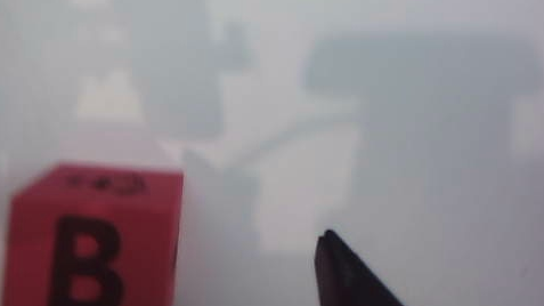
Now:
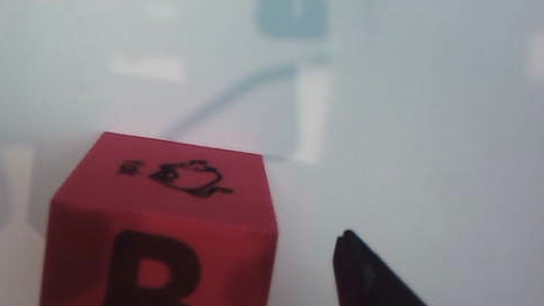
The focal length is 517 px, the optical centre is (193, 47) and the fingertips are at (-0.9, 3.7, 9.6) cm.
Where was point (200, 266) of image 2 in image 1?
[120, 239]
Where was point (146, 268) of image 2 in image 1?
[83, 242]
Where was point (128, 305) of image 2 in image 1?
[68, 271]
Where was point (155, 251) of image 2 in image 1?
[89, 228]
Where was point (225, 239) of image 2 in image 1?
[136, 216]
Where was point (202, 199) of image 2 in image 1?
[126, 195]
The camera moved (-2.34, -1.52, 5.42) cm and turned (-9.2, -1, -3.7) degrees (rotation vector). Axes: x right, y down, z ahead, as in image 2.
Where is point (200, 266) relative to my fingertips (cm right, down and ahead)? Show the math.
In image 1: (120, 239)
Lens distortion: small
Without the rotation = (120, 239) rotated by (9.2, 1, 3.7) degrees = (123, 144)
Parallax in y = 144 - 266 = -122 px
Pixels from centre = 144 - 47 = 97 px
Depth = (focal length × move down - pixels from centre × move ahead) / parallax = (517 × (-1.52) - 97 × 5.42) / (-122) = (-785.84 - 525.74) / (-122) = -1311.58 / (-122) = 10.8 cm
Right of the camera = (x - centre x) × depth / focal length = (200 - 193) × 10.8 / 517 = 0.1 cm
Down from the camera = (y - centre y) × depth / focal length = (266 - 47) × 10.8 / 517 = 4.6 cm
Offset = (right, down, depth) - fingertips = (0.1, 4.6, 10.8) - (-0.9, 3.7, 9.6) = (1.0, 0.9, 1.2) cm
Would closing now pinch that exact spot? maybe
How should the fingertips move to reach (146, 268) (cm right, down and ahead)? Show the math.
In image 1: (83, 242)
Lens distortion: small
Without the rotation = (83, 242) rotated by (9.2, 1, 3.7) degrees = (88, 145)
Parallax in y = 145 - 268 = -123 px
Pixels from centre = 145 - 47 = 98 px
Depth = (focal length × move down - pixels from centre × move ahead) / parallax = (517 × (-1.52) - 98 × 5.42) / (-123) = (-785.84 - 531.16) / (-123) = -1317 / (-123) = 10.7 cm
Right of the camera = (x - centre x) × depth / focal length = (146 - 193) × 10.7 / 517 = -1.0 cm
Down from the camera = (y - centre y) × depth / focal length = (268 - 47) × 10.7 / 517 = 4.6 cm
Offset = (right, down, depth) - fingertips = (-1.0, 4.6, 10.7) - (-0.9, 3.7, 9.6) = (-0.1, 0.9, 1.1) cm
Would closing now pinch that exact spot? maybe
